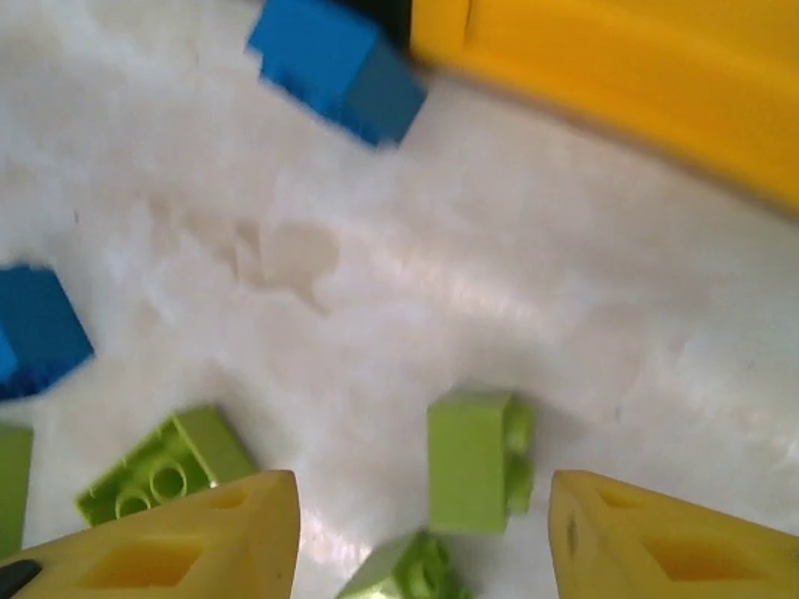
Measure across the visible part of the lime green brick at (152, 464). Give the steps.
Real span ≈ 4.6 cm
Edge pixels: (92, 485), (234, 436)
Span in the image = √((234 − 92)² + (485 − 436)²) = 150 px
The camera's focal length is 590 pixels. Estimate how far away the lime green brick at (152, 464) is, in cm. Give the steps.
Depth = focal length × real span / span in the image = 590 × 4.6 / 150 = 18.1 cm
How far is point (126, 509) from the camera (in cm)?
18.5
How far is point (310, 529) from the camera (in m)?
0.19
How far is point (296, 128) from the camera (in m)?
0.20
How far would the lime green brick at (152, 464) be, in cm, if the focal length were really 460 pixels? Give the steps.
Depth = focal length × real span / span in the image = 460 × 4.6 / 150 = 14.1 cm
